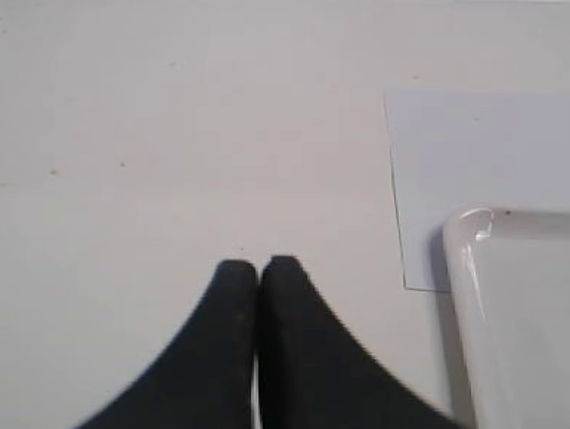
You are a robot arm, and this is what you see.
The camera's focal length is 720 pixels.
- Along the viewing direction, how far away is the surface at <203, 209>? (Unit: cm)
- 43.0 cm.
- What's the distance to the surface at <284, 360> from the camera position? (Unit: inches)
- 3.4 in.
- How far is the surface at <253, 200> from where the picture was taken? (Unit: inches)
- 17.2 in.
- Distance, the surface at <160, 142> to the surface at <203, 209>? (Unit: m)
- 0.077 m.
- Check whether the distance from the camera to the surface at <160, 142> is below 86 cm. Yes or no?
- Yes.
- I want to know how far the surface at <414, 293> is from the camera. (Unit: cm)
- 38.1 cm.
